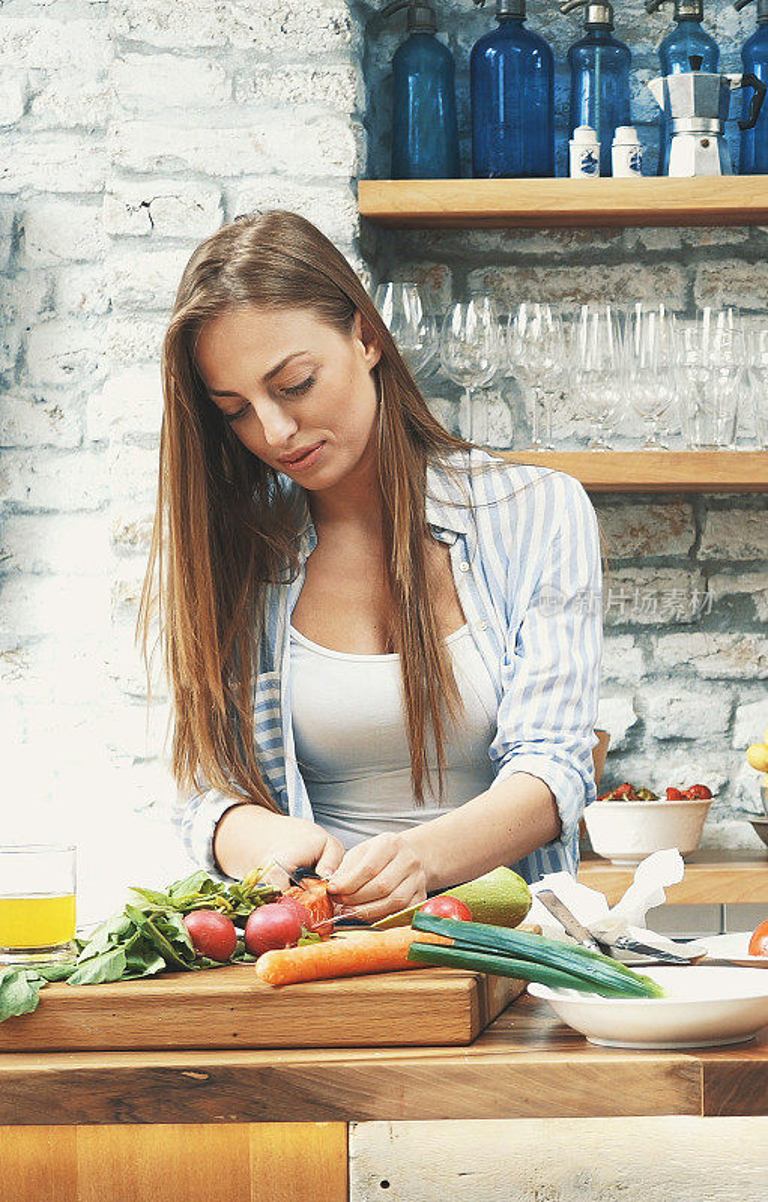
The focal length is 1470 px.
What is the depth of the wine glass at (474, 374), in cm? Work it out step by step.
Edge pixels: (467, 302), (475, 440)
Actual size ≈ 26.0 cm
Size in pixels = √((475 − 467)² + (440 − 302)²) = 138 px
Distance = focal length × actual size / size in pixels = 1470 × 26.0 / 138 = 277.0 cm
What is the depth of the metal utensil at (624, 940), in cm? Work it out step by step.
Edge pixels: (535, 894), (699, 962)
Actual size ≈ 15.0 cm
Size in pixels = √((699 − 535)² + (962 − 894)²) = 178 px
Distance = focal length × actual size / size in pixels = 1470 × 15.0 / 178 = 123.9 cm
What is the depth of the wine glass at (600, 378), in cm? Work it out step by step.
Edge pixels: (597, 306), (596, 449)
Actual size ≈ 26.4 cm
Size in pixels = √((597 − 596)² + (449 − 306)²) = 143 px
Distance = focal length × actual size / size in pixels = 1470 × 26.4 / 143 = 271.4 cm
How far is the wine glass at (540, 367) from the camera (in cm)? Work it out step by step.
Edge pixels: (536, 303), (536, 449)
Actual size ≈ 27.1 cm
Size in pixels = 449 − 303 = 146 px
Distance = focal length × actual size / size in pixels = 1470 × 27.1 / 146 = 272.9 cm
